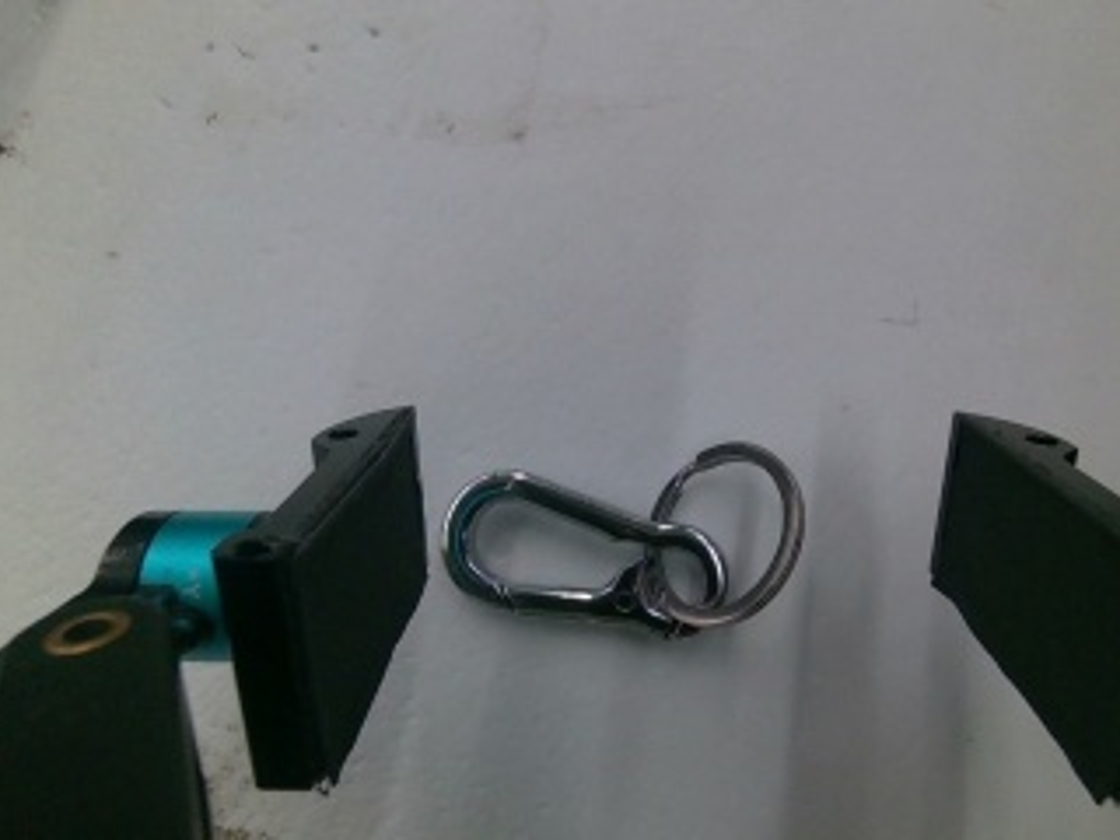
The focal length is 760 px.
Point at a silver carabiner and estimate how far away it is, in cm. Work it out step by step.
Position in the image: (614, 603)
Edge pixels: (445, 517), (715, 605)
Apparent span = √((715 − 445)² + (605 − 517)²) = 284 px
True span ≈ 4.8 cm
Depth = focal length × true span ÷ apparent span = 760 × 4.8 ÷ 284 = 12.8 cm
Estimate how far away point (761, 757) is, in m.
0.121
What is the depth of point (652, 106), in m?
0.159
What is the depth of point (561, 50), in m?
0.165
